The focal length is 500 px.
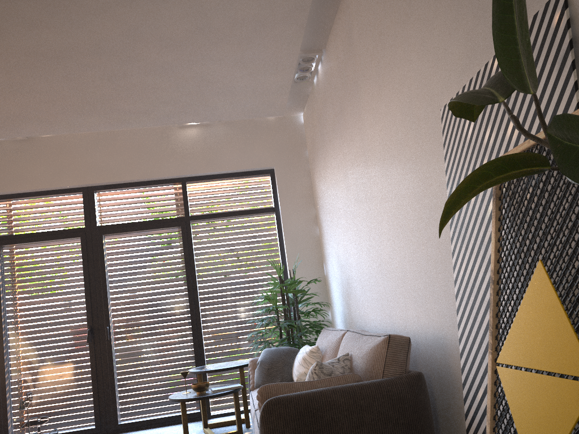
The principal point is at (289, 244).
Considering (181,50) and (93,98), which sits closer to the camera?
(181,50)

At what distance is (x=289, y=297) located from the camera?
5528 mm

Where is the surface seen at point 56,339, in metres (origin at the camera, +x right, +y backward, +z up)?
(-2.71, -5.84, -1.11)

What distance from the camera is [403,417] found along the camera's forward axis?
2622mm

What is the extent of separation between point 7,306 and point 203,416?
8.89ft

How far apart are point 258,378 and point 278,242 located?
7.44ft

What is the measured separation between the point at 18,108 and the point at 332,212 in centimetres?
330

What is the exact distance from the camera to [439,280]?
2799 millimetres

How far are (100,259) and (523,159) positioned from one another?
5.76 metres

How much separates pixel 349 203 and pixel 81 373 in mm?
3714

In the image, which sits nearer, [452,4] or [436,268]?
[452,4]

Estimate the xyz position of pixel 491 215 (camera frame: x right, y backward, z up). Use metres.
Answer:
(0.82, -2.05, 0.12)

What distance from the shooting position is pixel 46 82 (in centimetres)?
450

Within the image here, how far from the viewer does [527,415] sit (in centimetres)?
159

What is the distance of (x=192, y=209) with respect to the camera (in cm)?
622

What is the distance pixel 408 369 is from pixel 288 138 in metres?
4.09

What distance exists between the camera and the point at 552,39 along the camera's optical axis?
64.5 inches

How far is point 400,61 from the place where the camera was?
9.83 feet

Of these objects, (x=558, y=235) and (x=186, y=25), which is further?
(x=186, y=25)

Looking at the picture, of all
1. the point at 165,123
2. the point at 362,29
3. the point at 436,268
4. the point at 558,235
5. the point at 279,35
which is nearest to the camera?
the point at 558,235

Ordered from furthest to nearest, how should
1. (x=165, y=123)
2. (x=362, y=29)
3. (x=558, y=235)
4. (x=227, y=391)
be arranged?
(x=165, y=123) > (x=227, y=391) > (x=362, y=29) > (x=558, y=235)

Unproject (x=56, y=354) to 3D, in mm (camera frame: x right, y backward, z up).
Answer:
(-2701, -5813, -1272)

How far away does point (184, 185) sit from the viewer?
20.3 feet
